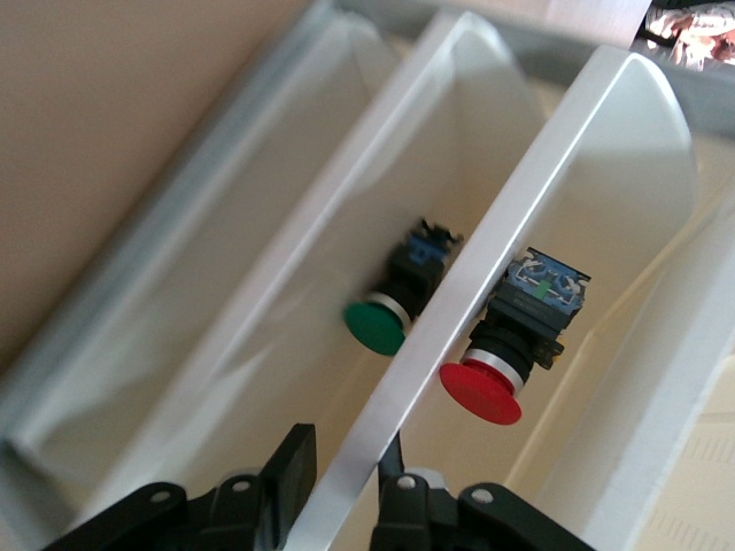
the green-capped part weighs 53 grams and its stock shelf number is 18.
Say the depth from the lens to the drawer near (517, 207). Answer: Around 154 millimetres.
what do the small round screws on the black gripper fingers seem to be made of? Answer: metal
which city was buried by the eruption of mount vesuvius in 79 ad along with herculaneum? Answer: pompeii was buried by that eruption.
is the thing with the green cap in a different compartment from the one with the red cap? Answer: yes, a divider separates them
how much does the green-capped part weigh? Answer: it weighs 53 grams.
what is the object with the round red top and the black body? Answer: it's a red push button switch.
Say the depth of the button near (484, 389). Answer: Around 163 millimetres.
